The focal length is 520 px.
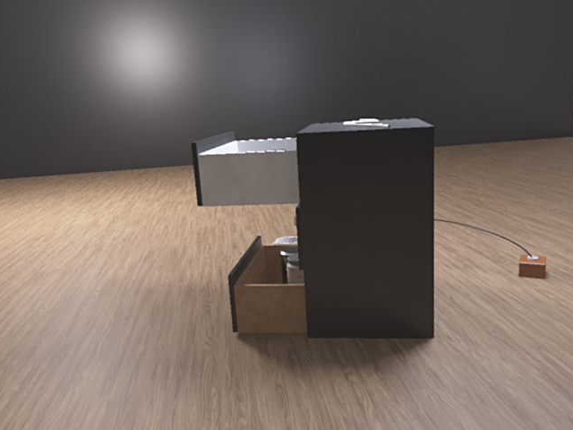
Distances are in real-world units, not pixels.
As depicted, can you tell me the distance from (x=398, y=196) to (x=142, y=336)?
69.0 centimetres

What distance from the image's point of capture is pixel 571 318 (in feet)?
3.898

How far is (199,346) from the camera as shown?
1.177 metres

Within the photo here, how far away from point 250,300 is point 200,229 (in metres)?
1.120

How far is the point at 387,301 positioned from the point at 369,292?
0.145 feet

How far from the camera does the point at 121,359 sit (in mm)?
1139

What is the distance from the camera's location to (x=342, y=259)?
44.31 inches

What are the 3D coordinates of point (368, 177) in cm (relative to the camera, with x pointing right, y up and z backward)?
(17.2, 7.8, -107.7)

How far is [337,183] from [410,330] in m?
0.367

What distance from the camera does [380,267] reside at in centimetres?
111.7

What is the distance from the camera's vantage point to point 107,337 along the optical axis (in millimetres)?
1255

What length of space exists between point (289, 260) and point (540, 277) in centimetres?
71.5

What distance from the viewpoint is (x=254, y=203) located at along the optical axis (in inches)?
44.84

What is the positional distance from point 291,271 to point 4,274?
3.570 ft

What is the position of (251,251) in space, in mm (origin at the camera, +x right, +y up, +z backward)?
(-94, -97, -1375)

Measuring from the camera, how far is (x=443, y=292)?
1.391 metres

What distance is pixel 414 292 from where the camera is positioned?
44.05 inches

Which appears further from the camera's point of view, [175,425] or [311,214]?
[311,214]

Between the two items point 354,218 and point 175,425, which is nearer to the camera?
point 175,425

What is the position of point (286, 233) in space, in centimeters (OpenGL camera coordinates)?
(0.3, -7.5, -211.1)
